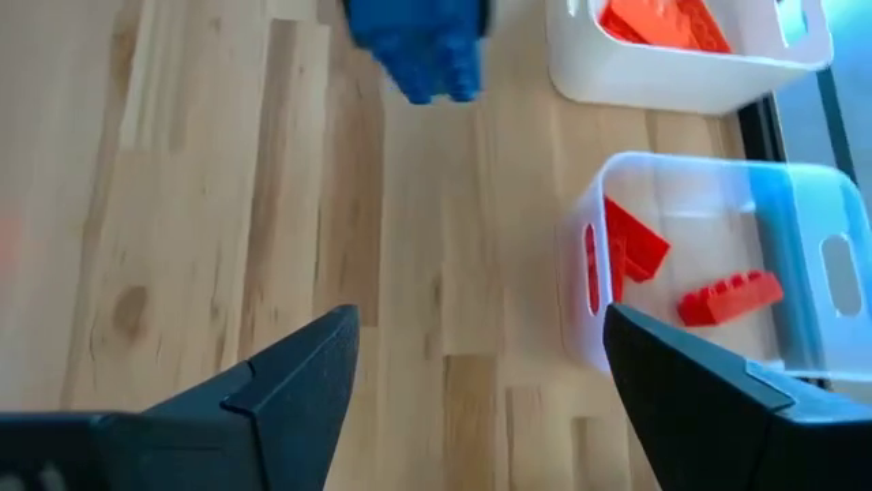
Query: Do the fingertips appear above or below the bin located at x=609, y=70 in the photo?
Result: Below
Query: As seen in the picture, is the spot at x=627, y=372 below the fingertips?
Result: Yes
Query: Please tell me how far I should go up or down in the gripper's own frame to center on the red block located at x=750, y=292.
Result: Down: 3.4 inches
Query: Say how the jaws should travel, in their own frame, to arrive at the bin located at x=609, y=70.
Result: Right: 4.3 inches; up: 2.5 inches; forward: 9.8 inches
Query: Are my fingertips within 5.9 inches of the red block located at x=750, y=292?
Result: No
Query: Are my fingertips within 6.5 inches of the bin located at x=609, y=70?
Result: No
